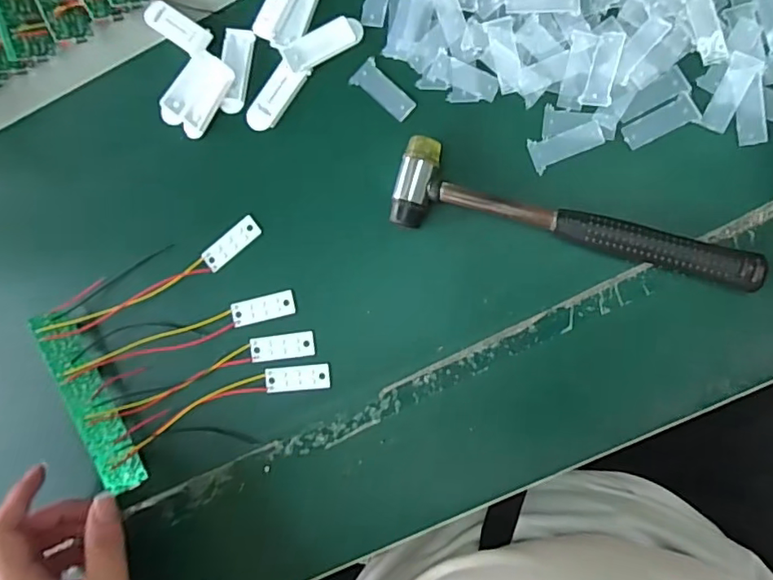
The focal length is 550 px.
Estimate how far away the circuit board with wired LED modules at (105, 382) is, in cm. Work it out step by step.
Endpoints: (66, 410), (295, 297)
Actual size ≈ 17.9 cm
Apparent size = √((295 - 66)² + (410 - 297)²) = 255 px
Distance = focal length · actual size / apparent size = 550 · 17.9 / 255 = 38.6 cm
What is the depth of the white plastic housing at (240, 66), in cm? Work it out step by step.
Endpoints: (241, 29), (227, 114)
Actual size ≈ 6.2 cm
Apparent size = √((241 - 227)² + (114 - 29)²) = 86 px
Distance = focal length · actual size / apparent size = 550 · 6.2 / 86 = 39.7 cm
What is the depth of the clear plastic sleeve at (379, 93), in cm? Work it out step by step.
Endpoints: (358, 68), (410, 115)
Actual size ≈ 4.9 cm
Apparent size = √((410 - 358)² + (115 - 68)²) = 70 px
Distance = focal length · actual size / apparent size = 550 · 4.9 / 70 = 38.5 cm
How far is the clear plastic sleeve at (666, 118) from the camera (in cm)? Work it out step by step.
Endpoints: (623, 138), (696, 106)
Actual size ≈ 5.2 cm
Apparent size = √((696 - 623)² + (138 - 106)²) = 80 px
Distance = focal length · actual size / apparent size = 550 · 5.2 / 80 = 35.8 cm
